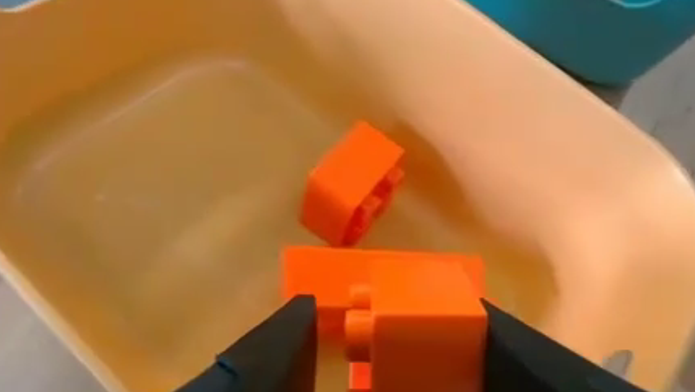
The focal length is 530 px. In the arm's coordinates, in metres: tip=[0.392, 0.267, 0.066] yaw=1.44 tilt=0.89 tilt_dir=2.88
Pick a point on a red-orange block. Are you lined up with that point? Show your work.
Red-orange block: pixel (421, 381)
Going straight down, the gripper lands at: (395, 323)
Gap right in the picture ≈ -0.001 m
Gap up in the picture ≈ -0.017 m
Picture right, in the arm's axes = (cos(yaw), sin(yaw)) = (cos(1.44), sin(1.44)) = (0.130, 0.991)
Picture up, in the arm's axes = (-sin(yaw), cos(yaw)) = (-0.991, 0.130)
Move = gap right * picture right + gap up * picture up = -0.001 * (0.130, 0.991) + (-0.017) * (-0.991, 0.130) = (0.017, -0.003) m
Goal = tip + move = (0.392, 0.267) + (0.017, -0.003) = (0.409, 0.264) m
Length of the move = sqrt(0.017^2 + (-0.003)^2) = 0.017 m
Lined up (within 0.02 m)? 0.017 < 0.02, so yes
